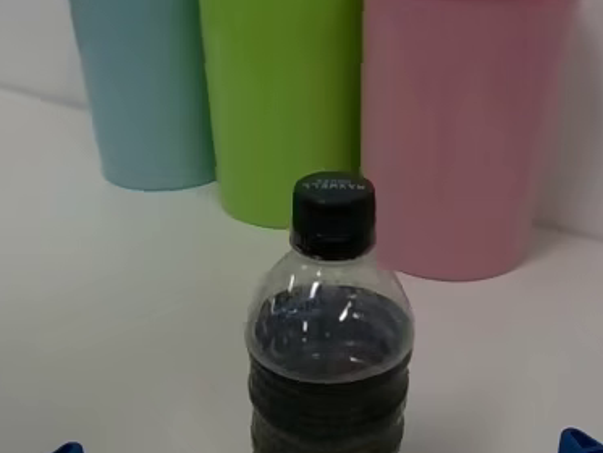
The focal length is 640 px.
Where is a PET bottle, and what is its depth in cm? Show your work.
Location: (330, 385)
Edges: (249, 372), (408, 372)
Size in pixels = 408 - 249 = 159 px
Actual size ~ 6.4 cm
Distance = focal length * actual size / size in pixels = 640 * 6.4 / 159 = 25.8 cm
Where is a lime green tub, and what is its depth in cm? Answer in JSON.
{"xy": [280, 83], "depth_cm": 53.2}
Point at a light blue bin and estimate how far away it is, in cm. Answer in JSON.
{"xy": [141, 63], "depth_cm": 60.7}
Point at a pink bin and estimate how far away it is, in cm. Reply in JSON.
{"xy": [469, 117], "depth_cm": 45.5}
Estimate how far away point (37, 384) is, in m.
0.413
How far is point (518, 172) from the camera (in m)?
0.485
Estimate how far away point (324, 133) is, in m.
0.564
